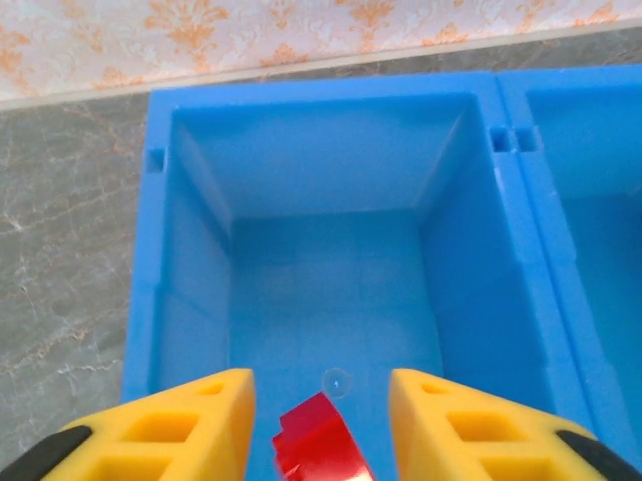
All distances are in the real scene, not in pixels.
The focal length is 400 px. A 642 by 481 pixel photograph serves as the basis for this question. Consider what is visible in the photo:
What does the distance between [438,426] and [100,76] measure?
35.7 cm

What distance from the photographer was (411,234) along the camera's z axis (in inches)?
10.37

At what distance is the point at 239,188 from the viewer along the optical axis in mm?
232

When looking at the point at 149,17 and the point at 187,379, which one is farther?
the point at 149,17

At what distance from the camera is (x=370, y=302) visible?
0.248 m

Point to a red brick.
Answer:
(319, 446)

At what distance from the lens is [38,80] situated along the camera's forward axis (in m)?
0.310

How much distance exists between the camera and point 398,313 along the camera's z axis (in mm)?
245

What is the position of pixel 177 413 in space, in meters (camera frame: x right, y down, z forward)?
(-0.025, 0.031, 0.070)

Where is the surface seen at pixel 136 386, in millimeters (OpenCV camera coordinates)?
(-58, 47, 128)

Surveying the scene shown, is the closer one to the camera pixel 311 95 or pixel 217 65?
pixel 311 95

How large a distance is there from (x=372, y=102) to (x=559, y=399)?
132mm

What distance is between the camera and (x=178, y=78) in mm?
318

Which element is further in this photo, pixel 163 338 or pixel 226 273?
pixel 226 273

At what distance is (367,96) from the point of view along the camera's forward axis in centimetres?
16.9

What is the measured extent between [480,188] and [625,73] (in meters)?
0.083

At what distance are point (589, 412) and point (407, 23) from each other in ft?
1.016

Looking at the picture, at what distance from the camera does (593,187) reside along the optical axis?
0.845ft
